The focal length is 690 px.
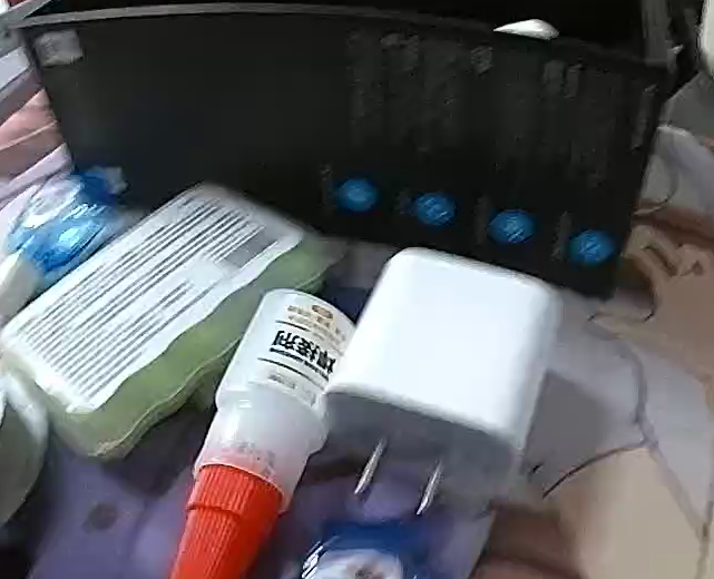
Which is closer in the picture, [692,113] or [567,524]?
[567,524]

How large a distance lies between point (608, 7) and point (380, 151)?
0.397 feet

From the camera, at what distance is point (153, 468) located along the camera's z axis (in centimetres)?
15.0

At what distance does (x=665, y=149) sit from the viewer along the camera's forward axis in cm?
24.0

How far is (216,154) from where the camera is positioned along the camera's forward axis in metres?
0.193

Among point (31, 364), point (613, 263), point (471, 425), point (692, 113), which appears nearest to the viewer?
point (471, 425)

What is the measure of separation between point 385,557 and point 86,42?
156 millimetres

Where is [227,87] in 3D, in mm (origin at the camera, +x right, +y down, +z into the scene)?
(-33, -55, 175)

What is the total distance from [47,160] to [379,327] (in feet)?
0.585

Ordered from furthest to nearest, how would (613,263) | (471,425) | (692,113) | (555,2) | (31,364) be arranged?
(692,113)
(555,2)
(613,263)
(31,364)
(471,425)

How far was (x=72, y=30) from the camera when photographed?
17.3 cm

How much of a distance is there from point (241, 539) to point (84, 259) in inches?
4.68

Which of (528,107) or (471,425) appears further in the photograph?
(528,107)

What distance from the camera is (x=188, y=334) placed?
15.6 cm

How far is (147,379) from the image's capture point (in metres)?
0.149

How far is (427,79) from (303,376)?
75 mm

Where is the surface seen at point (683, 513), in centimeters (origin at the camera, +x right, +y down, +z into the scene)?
(7.5, 4.6, 13.7)

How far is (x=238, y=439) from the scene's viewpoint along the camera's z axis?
0.435 ft

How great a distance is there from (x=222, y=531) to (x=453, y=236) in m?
0.103

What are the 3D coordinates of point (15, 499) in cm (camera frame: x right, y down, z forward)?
(-8.1, 4.6, 14.2)

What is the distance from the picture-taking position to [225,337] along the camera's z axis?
0.528ft

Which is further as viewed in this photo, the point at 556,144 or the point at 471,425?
the point at 556,144

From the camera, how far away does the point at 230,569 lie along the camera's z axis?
117mm
